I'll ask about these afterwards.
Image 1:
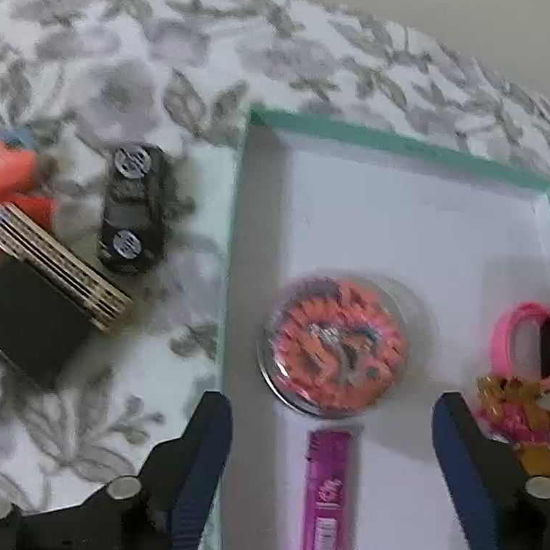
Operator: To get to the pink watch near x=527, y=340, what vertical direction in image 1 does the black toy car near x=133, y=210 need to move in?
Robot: down
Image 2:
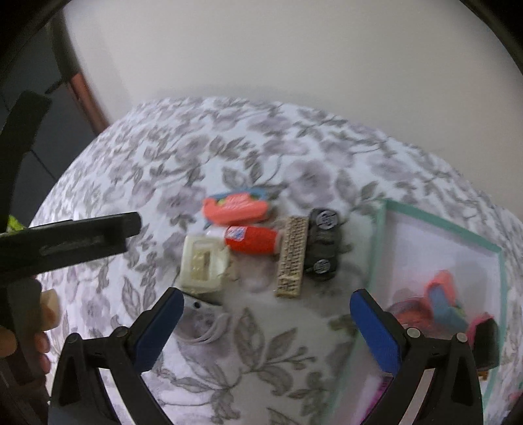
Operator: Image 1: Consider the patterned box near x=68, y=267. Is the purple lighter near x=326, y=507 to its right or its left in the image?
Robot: right
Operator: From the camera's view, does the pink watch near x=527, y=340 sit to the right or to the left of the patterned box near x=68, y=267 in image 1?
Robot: right
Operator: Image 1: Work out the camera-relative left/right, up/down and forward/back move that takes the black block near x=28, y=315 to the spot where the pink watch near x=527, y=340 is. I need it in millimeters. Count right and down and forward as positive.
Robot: (+257, +23, +112)
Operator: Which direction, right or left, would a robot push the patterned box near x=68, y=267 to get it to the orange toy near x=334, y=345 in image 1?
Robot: right
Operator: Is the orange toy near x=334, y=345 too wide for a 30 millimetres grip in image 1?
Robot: Yes
